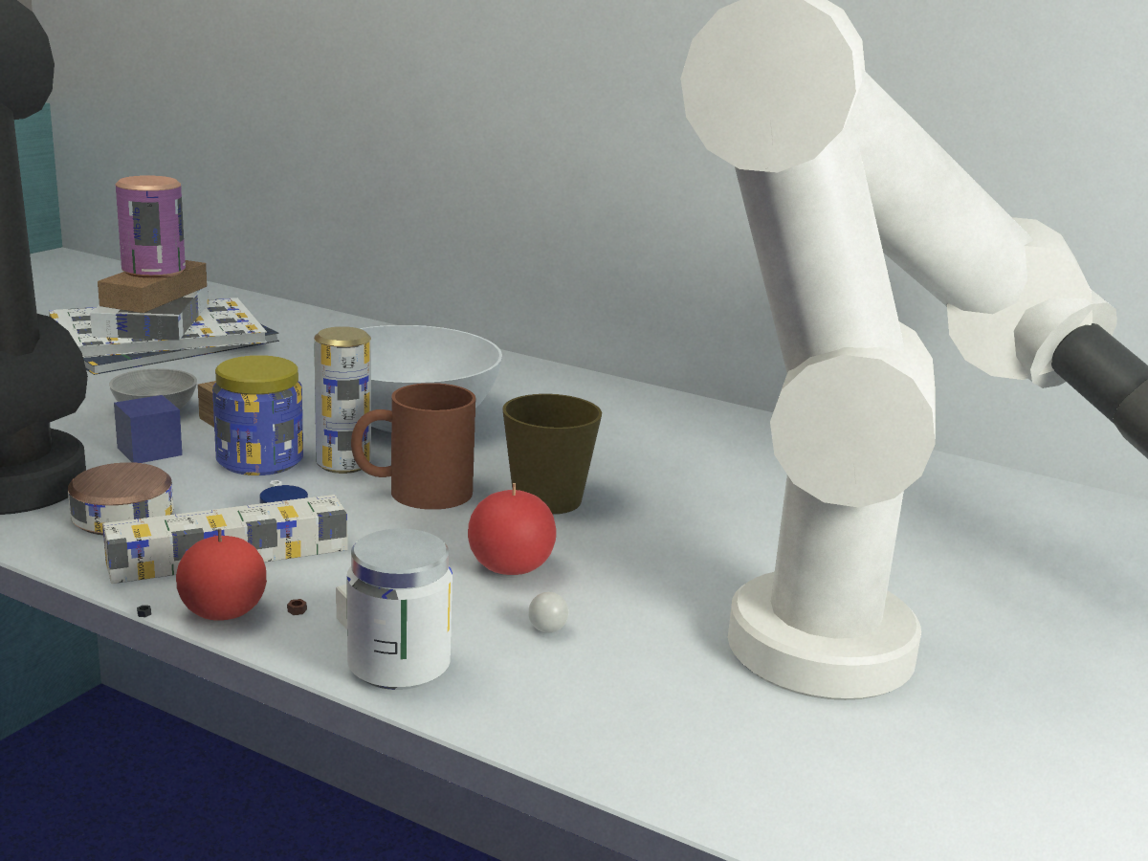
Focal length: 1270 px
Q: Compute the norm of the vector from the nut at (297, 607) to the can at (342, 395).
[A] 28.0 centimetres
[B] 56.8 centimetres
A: A
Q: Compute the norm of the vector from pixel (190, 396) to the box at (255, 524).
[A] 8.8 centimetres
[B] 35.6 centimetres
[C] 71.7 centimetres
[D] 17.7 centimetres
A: B
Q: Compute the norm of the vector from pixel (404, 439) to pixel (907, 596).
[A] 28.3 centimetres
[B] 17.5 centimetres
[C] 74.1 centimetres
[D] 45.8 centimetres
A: D
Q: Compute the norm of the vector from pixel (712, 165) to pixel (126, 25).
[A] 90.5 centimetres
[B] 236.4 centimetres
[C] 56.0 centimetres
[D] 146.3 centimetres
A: A
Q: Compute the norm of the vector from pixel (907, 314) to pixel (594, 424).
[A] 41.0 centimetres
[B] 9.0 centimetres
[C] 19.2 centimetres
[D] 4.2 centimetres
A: A
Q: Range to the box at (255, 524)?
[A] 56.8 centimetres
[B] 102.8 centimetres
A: B
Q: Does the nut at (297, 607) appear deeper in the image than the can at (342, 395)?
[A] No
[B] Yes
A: A
